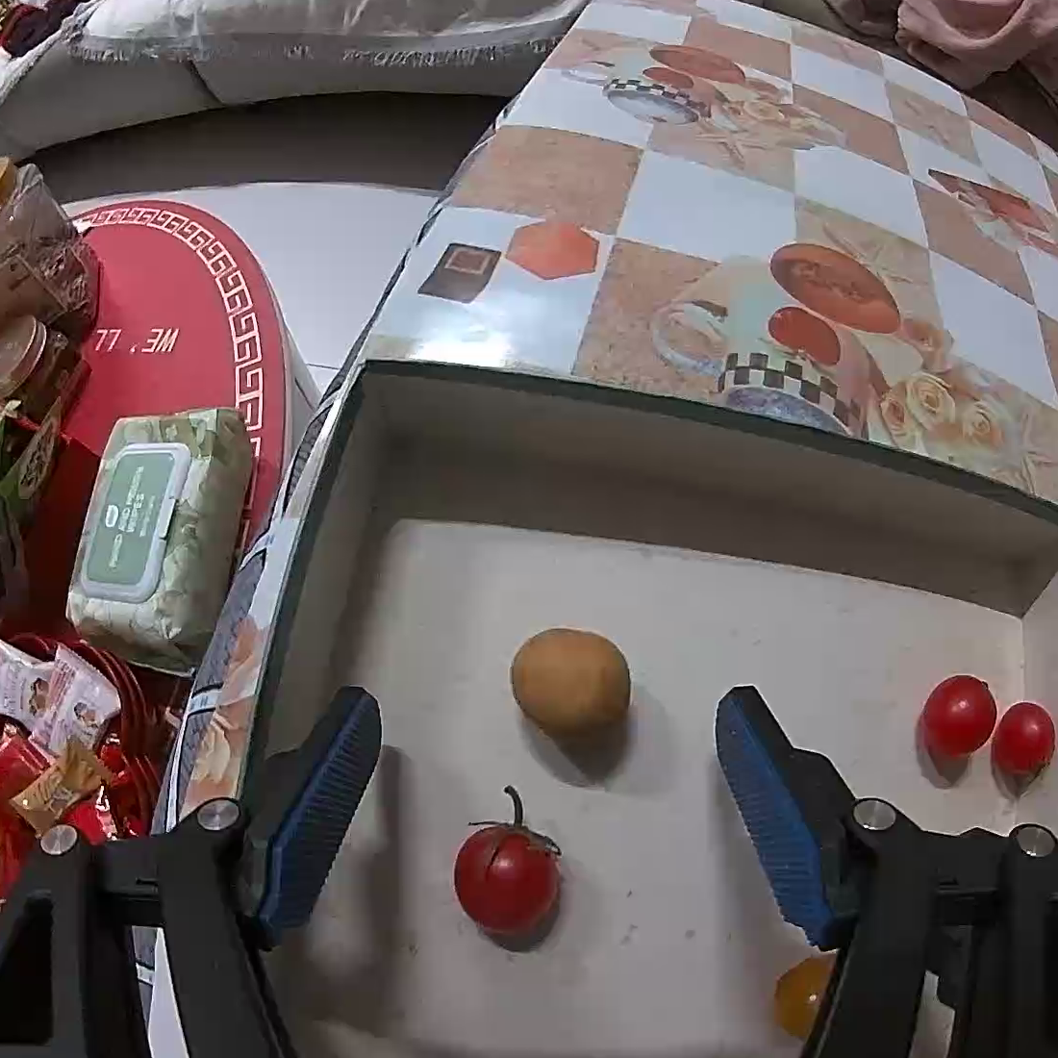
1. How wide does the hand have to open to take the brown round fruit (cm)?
2.5 cm
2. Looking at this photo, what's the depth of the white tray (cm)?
14.5 cm
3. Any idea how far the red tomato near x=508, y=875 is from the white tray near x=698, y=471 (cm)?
10.3 cm
